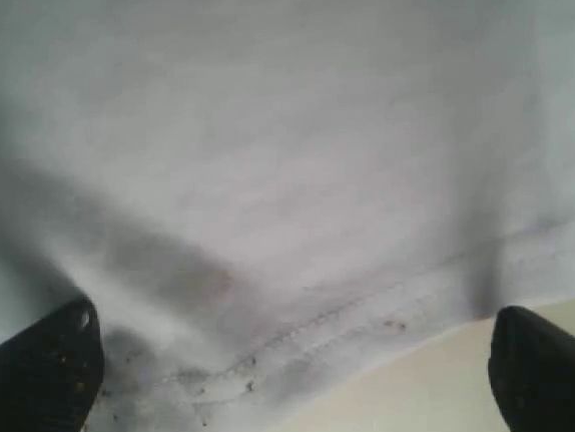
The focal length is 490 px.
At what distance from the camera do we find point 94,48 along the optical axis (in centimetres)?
10.3

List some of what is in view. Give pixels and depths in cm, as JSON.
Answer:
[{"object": "hem", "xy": [309, 333], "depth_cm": 13.8}]

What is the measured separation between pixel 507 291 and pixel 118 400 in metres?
0.108

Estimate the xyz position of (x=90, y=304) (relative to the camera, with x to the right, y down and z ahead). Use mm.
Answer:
(-45, 20, 117)

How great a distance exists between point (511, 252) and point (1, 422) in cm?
12.3

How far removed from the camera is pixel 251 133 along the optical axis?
116 millimetres

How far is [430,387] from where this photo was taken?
15.3 centimetres

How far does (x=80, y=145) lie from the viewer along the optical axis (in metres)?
0.110

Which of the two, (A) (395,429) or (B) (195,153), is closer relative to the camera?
(B) (195,153)

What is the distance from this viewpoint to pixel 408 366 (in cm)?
14.8

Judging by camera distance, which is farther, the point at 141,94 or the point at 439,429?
the point at 439,429

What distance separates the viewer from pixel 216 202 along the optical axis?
0.120 meters

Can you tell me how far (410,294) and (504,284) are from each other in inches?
1.04

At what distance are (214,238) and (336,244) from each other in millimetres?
31

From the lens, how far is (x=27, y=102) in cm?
10.6

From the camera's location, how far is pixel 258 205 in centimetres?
12.2

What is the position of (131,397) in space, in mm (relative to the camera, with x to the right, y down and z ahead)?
(-41, 47, 133)
